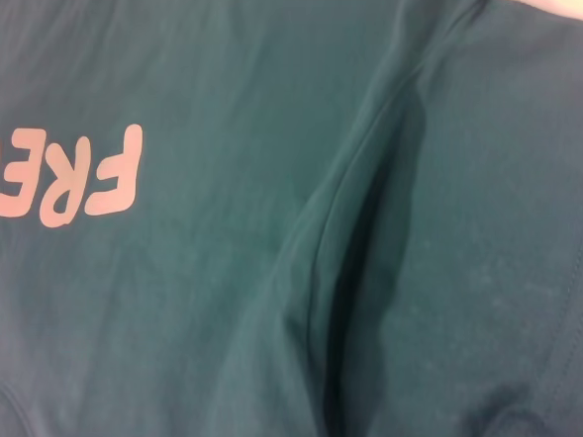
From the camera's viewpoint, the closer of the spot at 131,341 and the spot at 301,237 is the spot at 301,237.
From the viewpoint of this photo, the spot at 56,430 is 276 millimeters away.
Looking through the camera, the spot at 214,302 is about 257 millimeters away.
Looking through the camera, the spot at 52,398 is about 283 millimeters away.
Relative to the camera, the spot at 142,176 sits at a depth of 301 millimeters.
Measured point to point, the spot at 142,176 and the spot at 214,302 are 83 millimeters apart.
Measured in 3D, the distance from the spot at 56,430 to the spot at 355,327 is 152 millimeters.
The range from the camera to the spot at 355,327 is 222 millimeters.
